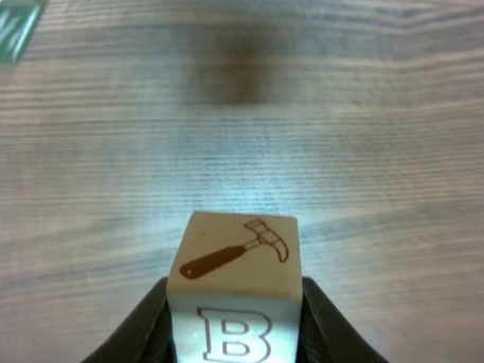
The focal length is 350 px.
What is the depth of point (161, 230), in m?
0.183
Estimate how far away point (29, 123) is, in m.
0.159
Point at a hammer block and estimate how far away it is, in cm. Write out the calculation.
Pixel: (233, 284)
Endpoints: (167, 287), (301, 287)
Span in pixels = 301 - 167 = 134 px
True span ≈ 3.1 cm
Distance from the camera = focal length · true span / span in pixels = 350 · 3.1 / 134 = 8.1 cm
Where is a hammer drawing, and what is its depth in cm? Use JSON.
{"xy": [205, 264], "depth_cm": 8.5}
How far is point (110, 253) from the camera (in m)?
0.191
